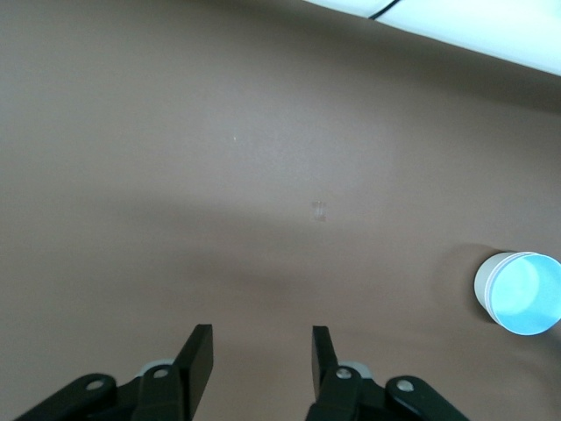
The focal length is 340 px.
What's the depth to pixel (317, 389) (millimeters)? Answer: 128 mm
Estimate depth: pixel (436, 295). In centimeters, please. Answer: 52.8 cm
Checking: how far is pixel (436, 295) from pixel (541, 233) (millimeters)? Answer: 190 mm
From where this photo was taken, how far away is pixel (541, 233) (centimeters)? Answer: 52.5 cm
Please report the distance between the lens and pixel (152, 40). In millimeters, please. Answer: 464 mm
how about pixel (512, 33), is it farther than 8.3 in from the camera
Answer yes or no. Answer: yes
